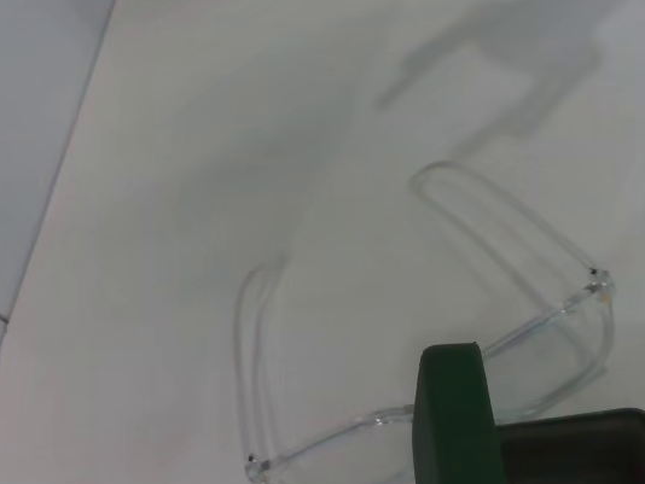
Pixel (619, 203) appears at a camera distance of 30.8 cm.
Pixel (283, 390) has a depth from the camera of 33.5 cm.
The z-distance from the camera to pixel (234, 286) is 38.8 cm.
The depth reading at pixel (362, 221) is 37.1 cm.
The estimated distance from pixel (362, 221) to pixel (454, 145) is 5.9 cm.
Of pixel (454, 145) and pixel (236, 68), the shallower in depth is pixel (454, 145).
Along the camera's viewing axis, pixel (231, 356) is 36.2 cm out.
